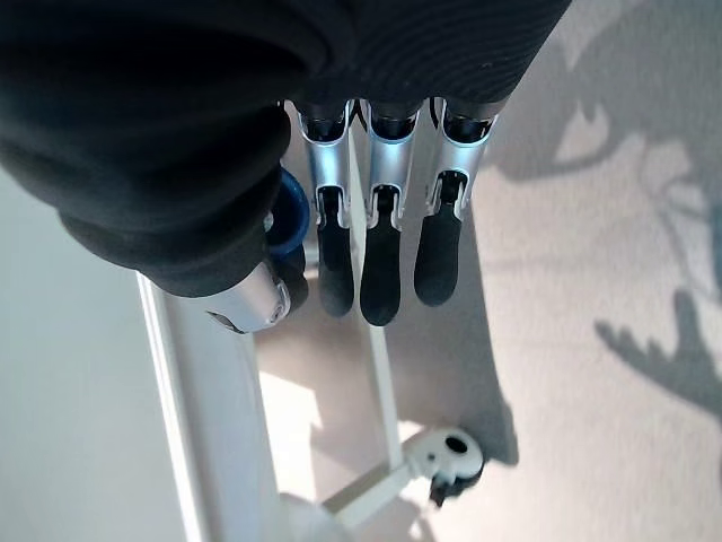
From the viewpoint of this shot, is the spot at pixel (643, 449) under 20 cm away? No.
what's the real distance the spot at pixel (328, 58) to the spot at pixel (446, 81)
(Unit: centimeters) About 4.0 cm.
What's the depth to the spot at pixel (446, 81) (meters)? About 0.091 m.
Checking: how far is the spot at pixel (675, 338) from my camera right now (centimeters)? About 43.5 cm.
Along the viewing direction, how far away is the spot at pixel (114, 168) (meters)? About 0.047 m.
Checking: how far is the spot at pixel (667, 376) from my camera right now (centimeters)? About 44.6 cm.
